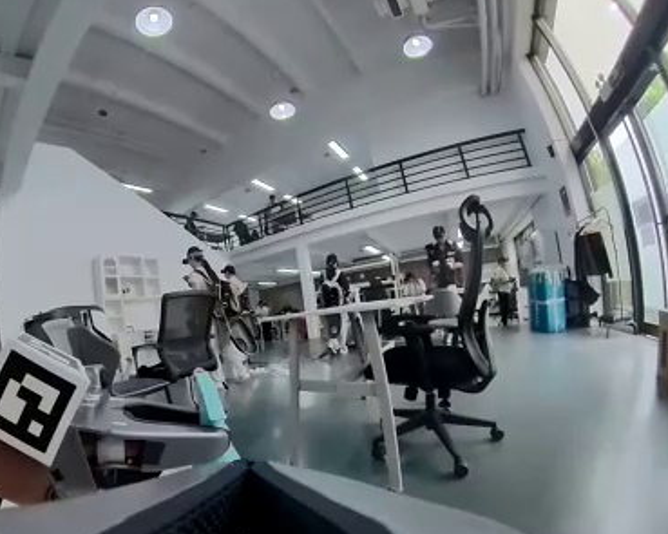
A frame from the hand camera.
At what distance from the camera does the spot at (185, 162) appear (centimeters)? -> 787 centimetres
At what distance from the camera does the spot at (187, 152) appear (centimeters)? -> 751 centimetres
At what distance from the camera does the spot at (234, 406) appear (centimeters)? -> 197 centimetres
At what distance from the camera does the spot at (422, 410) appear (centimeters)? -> 129 centimetres
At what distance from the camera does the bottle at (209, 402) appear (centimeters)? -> 20 centimetres
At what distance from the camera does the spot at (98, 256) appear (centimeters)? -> 285 centimetres
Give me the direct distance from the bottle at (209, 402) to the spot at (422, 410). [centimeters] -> 136 centimetres
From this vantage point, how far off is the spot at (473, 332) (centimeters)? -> 111 centimetres
